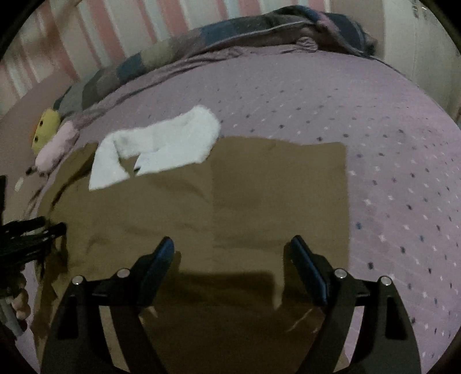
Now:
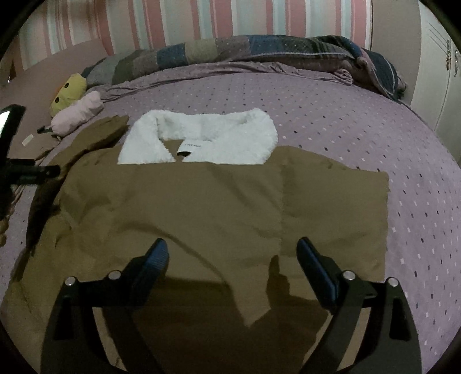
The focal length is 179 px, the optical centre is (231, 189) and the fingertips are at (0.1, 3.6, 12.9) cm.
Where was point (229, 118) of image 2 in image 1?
[174, 122]
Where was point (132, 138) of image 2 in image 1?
[96, 166]
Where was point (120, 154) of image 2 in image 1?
[89, 183]
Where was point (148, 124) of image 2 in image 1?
[108, 148]
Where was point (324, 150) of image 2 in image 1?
[279, 127]
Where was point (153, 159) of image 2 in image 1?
[112, 181]
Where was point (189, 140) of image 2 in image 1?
[142, 154]
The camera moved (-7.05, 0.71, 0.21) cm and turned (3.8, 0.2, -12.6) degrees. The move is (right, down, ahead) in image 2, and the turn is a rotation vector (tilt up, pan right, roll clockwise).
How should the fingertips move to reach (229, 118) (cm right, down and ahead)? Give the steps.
In image 1: (174, 122)
Lens distortion: too large to triangulate
Depth ≈ 30.0 cm
Right of the camera ≈ -0.3 cm
Down from the camera ≈ -12.7 cm
Offset = (right, down, depth) - fingertips = (-0.3, -12.7, 30.0) - (0.1, 3.6, 12.9) = (-0.4, -16.3, 17.1) cm
If I closed now, would that point be between the fingertips? no
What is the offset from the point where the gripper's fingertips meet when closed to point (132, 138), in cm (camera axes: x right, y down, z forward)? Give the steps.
In image 1: (96, 166)
Lens distortion: too large to triangulate
Depth ≈ 25.5 cm
Right of the camera ≈ -16.3 cm
Down from the camera ≈ -8.5 cm
Offset = (right, down, depth) - fingertips = (-16.3, -8.5, 25.5) - (0.1, 3.6, 12.9) = (-16.4, -12.1, 12.6) cm
If I closed now, would that point be between the fingertips? no
